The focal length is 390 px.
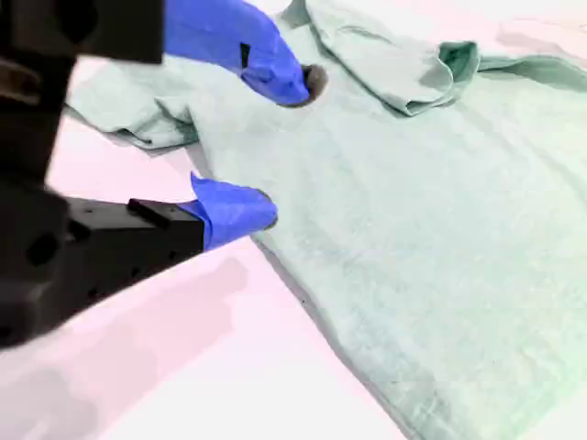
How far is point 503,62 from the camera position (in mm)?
310

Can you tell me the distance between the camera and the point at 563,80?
30.7cm

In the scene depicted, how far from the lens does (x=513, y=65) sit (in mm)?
314

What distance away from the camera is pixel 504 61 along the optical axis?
309 mm

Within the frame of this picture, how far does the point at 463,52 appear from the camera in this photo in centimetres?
29.6

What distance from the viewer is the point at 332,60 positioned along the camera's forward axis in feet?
1.029

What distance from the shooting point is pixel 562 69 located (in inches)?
12.03
